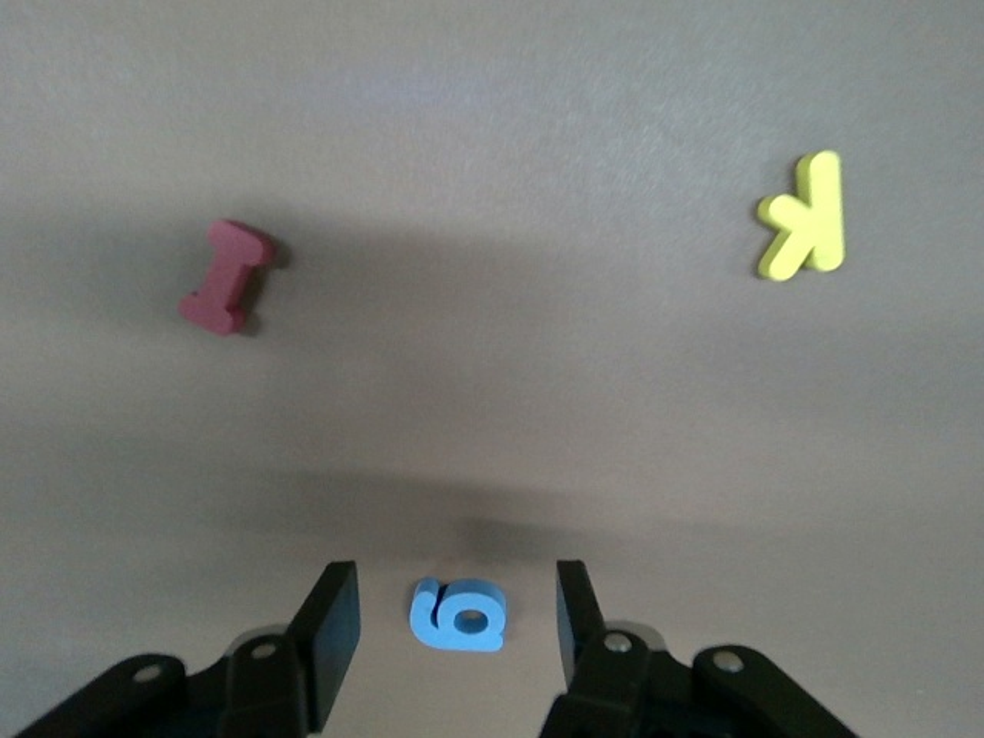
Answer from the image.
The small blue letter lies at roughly 8 inches from the camera.
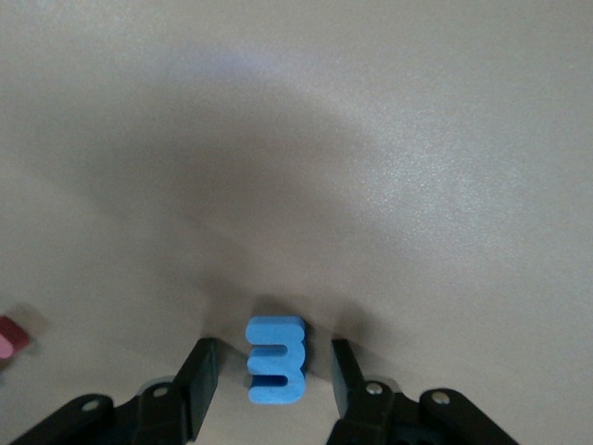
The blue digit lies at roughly 6 inches from the camera.
